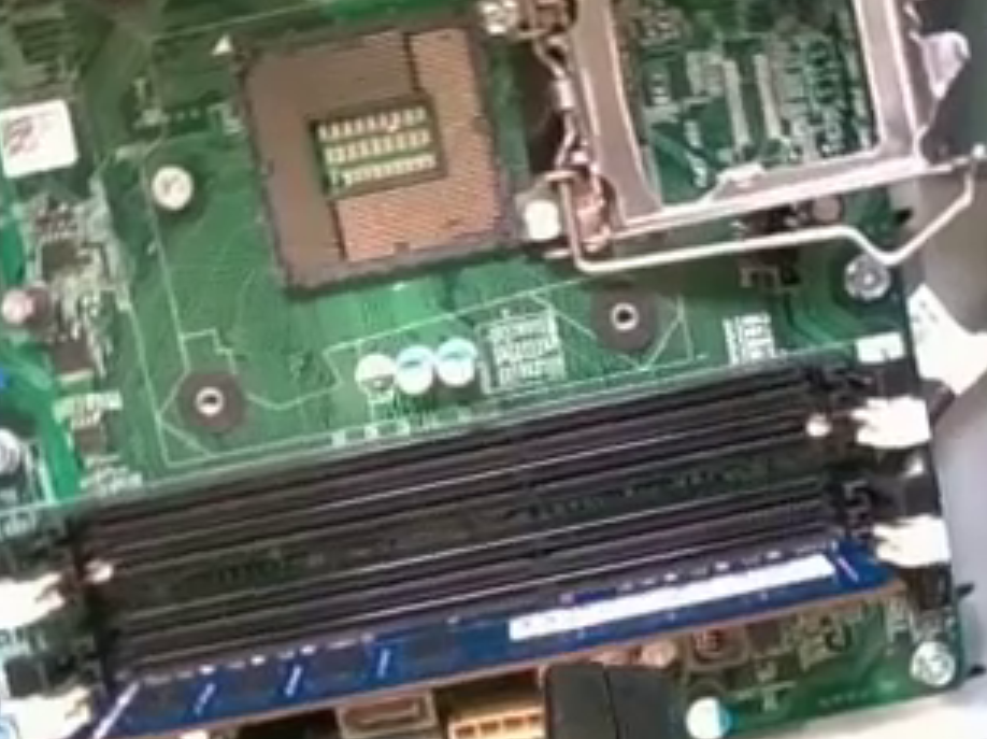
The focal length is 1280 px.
### I want to know how far the green motherboard is from the camera.
a) 22.4 centimeters
b) 13.1 centimeters
a

### What's the grasp width for the open processor socket?
a) 3.9 centimeters
b) 5.7 centimeters
c) 12.2 centimeters
d) 8.3 centimeters
a

### How far into the scene is the open processor socket, counting from the camera?
a) 38.2 centimeters
b) 12.6 centimeters
c) 7.3 centimeters
d) 22.0 centimeters
d

### Distance between the open processor socket seen at (369, 146) and the ram seen at (449, 650) please
a) 5.6 centimeters
b) 8.6 centimeters
b

